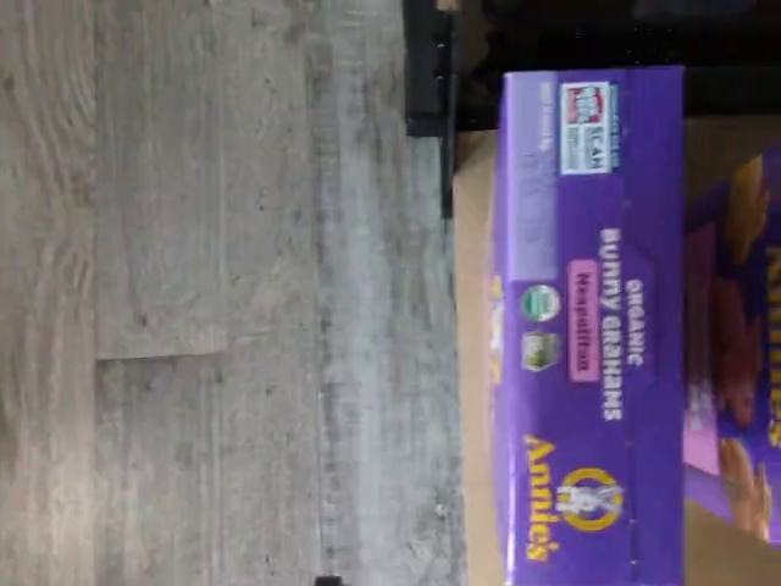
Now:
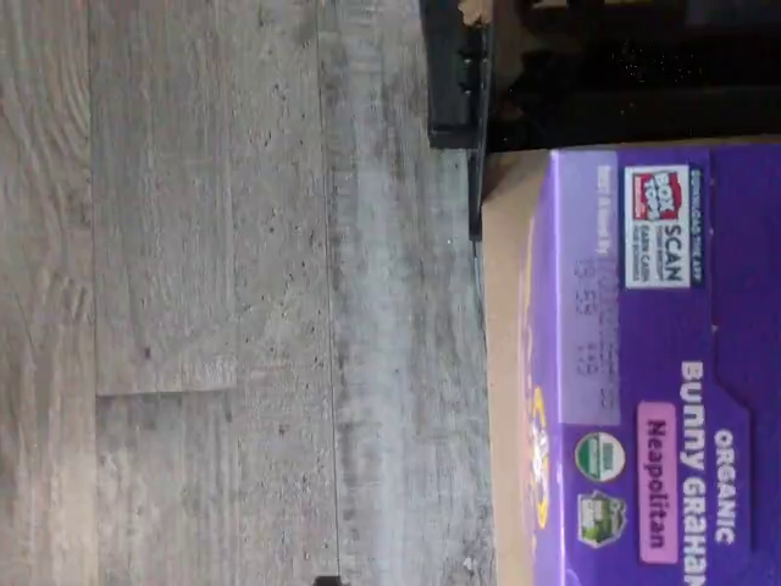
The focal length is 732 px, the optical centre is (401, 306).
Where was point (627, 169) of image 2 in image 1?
[563, 85]
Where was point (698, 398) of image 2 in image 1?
[614, 256]
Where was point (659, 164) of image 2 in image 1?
[587, 81]
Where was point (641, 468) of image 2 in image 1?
[571, 310]
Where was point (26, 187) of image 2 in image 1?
[33, 169]
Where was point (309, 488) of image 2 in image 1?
[293, 443]
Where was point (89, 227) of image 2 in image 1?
[92, 207]
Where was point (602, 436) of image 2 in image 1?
[542, 288]
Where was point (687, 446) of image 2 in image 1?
[606, 292]
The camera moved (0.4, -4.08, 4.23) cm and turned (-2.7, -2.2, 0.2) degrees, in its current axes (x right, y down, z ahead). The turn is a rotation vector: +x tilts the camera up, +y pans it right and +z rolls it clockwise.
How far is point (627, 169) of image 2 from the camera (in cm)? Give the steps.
Same point in image 1: (563, 85)
Lens distortion: small
Corrected for the turn = (563, 85) rotated by (2.7, 2.2, -0.2) degrees = (595, 44)
Shift in y = 44 − 169 = -125 px
Pixels from centre = 44 − 306 = -262 px
Depth = (focal length × move down − pixels from centre × move ahead) / shift = (732 × (-4.08) − (-262) × 4.23) / (-125) = (-2986.56 − (-1108.26)) / (-125) = -1878.3 / (-125) = 15.0 cm
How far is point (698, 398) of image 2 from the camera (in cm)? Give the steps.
Same point in image 1: (614, 256)
Lens distortion: small
Corrected for the turn = (614, 256) rotated by (2.7, 2.2, -0.2) degrees = (646, 220)
Shift in y = 220 − 398 = -178 px
Pixels from centre = 220 − 306 = -86 px
Depth = (focal length × move down − pixels from centre × move ahead) / shift = (732 × (-4.08) − (-86) × 4.23) / (-178) = (-2986.56 − (-363.78)) / (-178) = -2622.78 / (-178) = 14.7 cm
